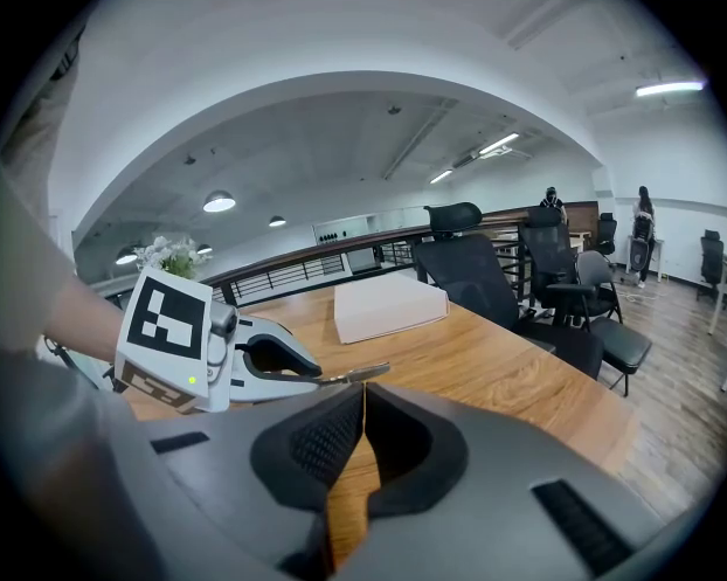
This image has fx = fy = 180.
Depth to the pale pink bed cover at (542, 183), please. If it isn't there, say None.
None
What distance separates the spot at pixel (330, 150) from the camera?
366.4 cm.
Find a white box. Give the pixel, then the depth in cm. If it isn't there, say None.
(390, 306), 34.4 cm
